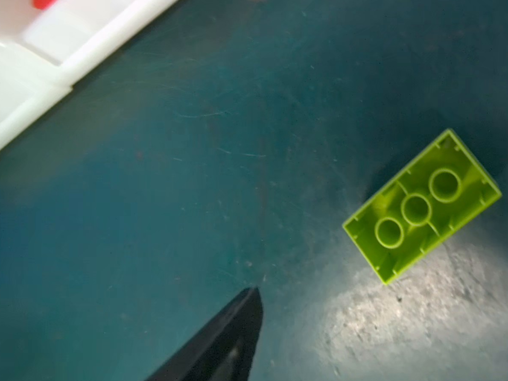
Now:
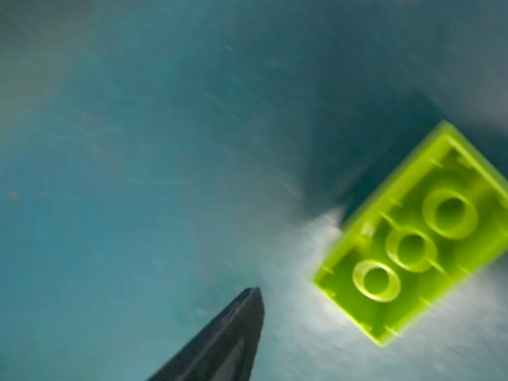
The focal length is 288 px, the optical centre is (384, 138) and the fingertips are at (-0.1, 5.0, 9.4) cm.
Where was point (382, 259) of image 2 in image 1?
[396, 216]
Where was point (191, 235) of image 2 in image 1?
[255, 197]
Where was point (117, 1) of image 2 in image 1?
[247, 32]
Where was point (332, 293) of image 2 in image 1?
[357, 237]
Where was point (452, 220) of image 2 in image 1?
[447, 191]
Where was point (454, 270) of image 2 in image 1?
[445, 228]
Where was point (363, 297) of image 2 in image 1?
[378, 245]
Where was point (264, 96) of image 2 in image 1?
[329, 100]
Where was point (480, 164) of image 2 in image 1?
[468, 151]
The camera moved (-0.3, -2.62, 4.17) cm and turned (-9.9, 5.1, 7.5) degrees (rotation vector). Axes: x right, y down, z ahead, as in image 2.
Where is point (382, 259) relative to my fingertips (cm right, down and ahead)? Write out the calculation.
Match in image 1: (396, 216)
Lens distortion: small
Corrected for the turn = (396, 216) rotated by (9.9, -5.1, -7.5) degrees = (377, 164)
Parallax in y = 164 − 259 = -95 px
Pixels from centre = 164 − 138 = 26 px
Depth = (focal length × move down − pixels from centre × move ahead) / parallax = (288 × (-2.62) − 26 × 4.17) / (-95) = (-754.56 − 108.42) / (-95) = -862.98 / (-95) = 9.1 cm
Right of the camera ≈ -0.1 cm
Down from the camera ≈ 3.6 cm
Offset = (right, down, depth) − fingertips = (-0.1, 3.6, 9.1) − (-0.1, 5.0, 9.4) = (0.0, -1.4, -0.3) cm
Between the fingers? maybe
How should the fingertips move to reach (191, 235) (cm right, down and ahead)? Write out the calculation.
Match in image 1: (255, 197)
Lens distortion: small
Corrected for the turn = (255, 197) rotated by (9.9, -5.1, -7.5) degrees = (233, 166)
Parallax in y = 166 − 235 = -69 px
Pixels from centre = 166 − 138 = 28 px
Depth = (focal length × move down − pixels from centre × move ahead) / parallax = (288 × (-2.62) − 28 × 4.17) / (-69) = (-754.56 − 116.76) / (-69) = -871.32 / (-69) = 12.6 cm
Right of the camera ≈ -8.5 cm
Down from the camera ≈ 4.0 cm
Offset = (right, down, depth) − fingertips = (-8.5, 4.0, 12.6) − (-0.1, 5.0, 9.4) = (-8.4, -1.0, 3.2) cm
Between the fingers? no
